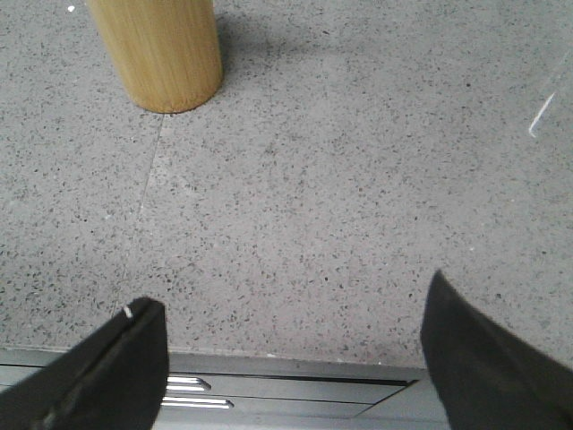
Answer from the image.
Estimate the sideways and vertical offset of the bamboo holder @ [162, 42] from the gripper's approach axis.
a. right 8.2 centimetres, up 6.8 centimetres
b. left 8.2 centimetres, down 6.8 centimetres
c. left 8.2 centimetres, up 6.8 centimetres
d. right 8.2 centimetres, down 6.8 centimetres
c. left 8.2 centimetres, up 6.8 centimetres
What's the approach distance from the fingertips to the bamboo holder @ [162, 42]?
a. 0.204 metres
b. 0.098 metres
a. 0.204 metres
